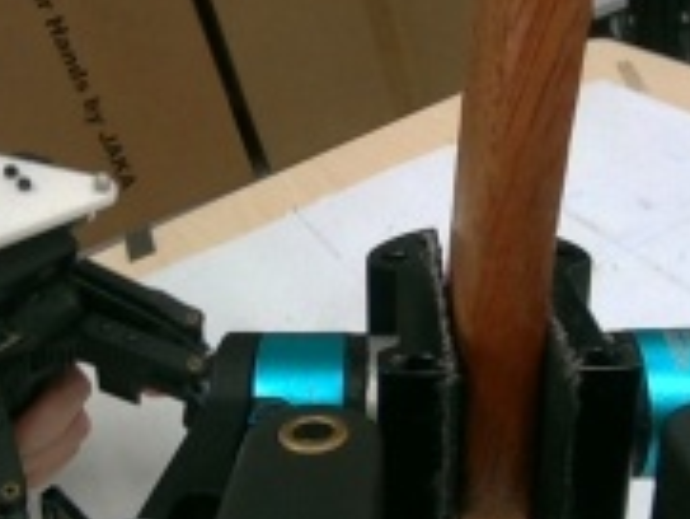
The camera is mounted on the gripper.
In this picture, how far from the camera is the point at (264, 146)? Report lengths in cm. 212.8
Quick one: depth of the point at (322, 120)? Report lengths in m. 2.141
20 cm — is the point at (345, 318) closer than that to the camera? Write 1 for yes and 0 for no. 0
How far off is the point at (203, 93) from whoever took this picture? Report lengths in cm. 204.3
